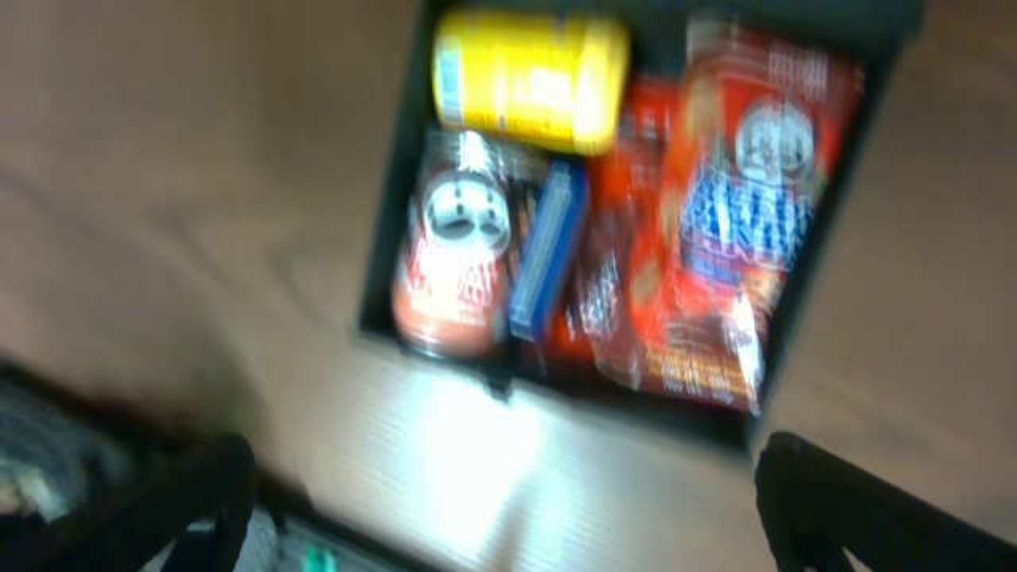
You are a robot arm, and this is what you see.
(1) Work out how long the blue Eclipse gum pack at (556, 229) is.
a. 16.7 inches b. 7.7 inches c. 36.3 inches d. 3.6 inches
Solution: d
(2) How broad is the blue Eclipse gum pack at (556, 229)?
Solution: 0.9 inches.
